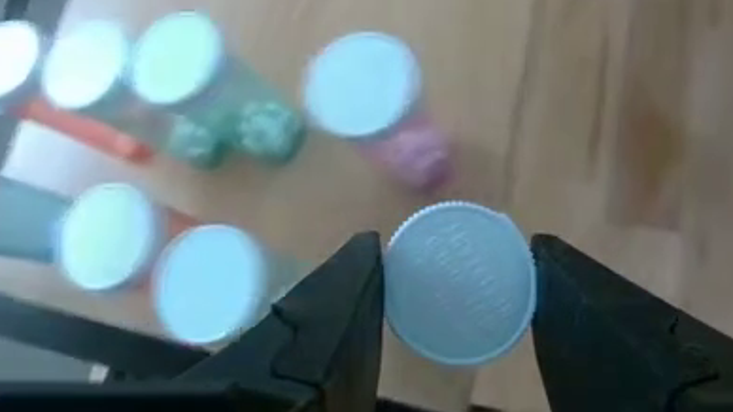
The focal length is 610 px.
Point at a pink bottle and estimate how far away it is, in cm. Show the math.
Location: (361, 87)
Edge pixels: (361, 148), (417, 63)
Size in the image = √((417 - 361)² + (148 - 63)²) = 102 px
Actual size ≈ 2.3 cm
Distance from the camera = focal length · actual size / size in the image = 610 · 2.3 / 102 = 13.8 cm
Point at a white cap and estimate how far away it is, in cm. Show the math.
Location: (458, 256)
Edge pixels: (460, 203), (460, 365)
Size in the image = 365 - 203 = 162 px
Actual size ≈ 2.6 cm
Distance from the camera = focal length · actual size / size in the image = 610 · 2.6 / 162 = 9.8 cm
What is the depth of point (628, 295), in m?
0.080
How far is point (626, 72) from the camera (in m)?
0.334
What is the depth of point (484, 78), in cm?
19.6
